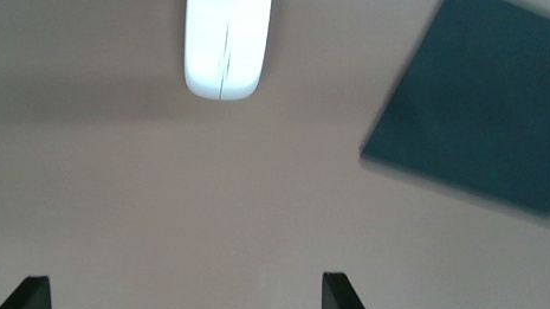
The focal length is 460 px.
fingertips—the mouse distance? Round it. Tell me briefly.
The straight-line distance between the gripper tips and the mouse is 0.21 m.
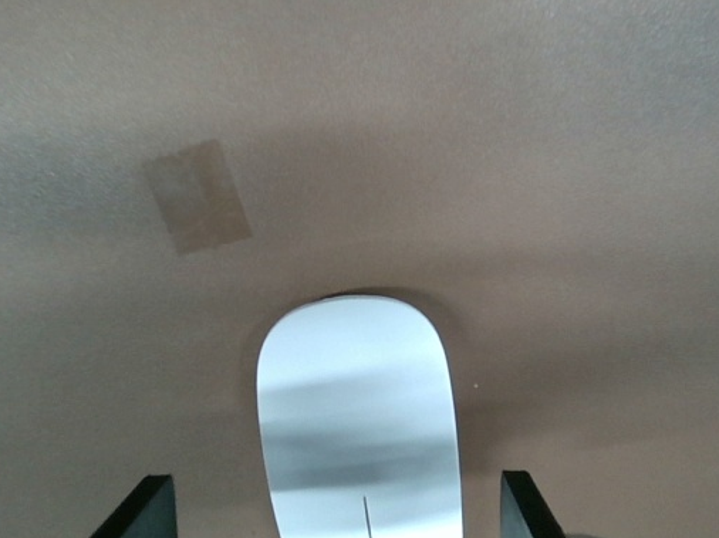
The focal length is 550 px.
fingertips—the mouse distance? Round it. Tell me briefly.
The straight-line distance between the gripper tips and the mouse is 0.02 m.
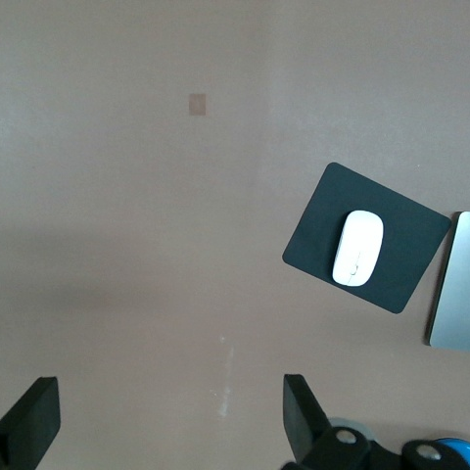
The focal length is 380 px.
fingertips—the mouse distance? Round it. Tell me briefly.
The straight-line distance between the gripper tips and the mouse is 0.45 m.
